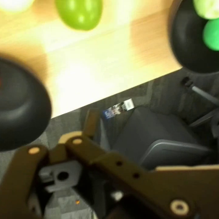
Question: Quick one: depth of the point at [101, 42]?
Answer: about 0.375 metres

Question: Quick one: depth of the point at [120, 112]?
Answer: about 1.348 metres

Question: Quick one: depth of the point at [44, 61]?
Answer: about 0.379 metres

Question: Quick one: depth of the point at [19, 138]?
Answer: about 0.402 metres

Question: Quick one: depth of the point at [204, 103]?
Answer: about 1.414 metres

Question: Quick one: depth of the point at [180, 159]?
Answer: about 1.152 metres

